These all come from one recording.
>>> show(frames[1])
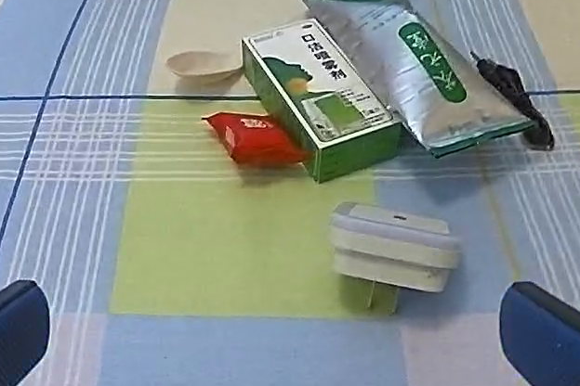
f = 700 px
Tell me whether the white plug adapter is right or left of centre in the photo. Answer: right
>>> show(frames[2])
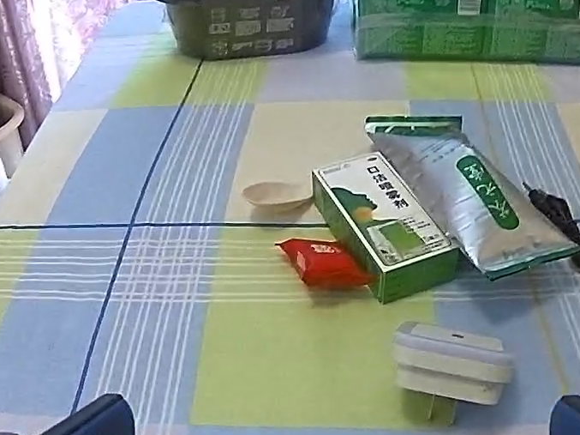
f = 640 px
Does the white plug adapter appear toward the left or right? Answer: right
